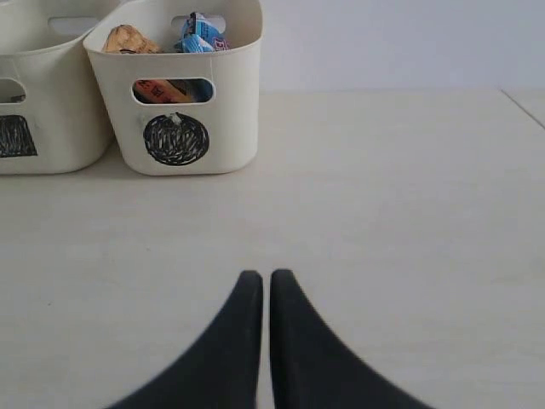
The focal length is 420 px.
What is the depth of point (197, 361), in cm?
7.2
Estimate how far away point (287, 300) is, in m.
0.096
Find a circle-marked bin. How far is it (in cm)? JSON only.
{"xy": [213, 140], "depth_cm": 44.7}
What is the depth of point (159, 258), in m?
0.373
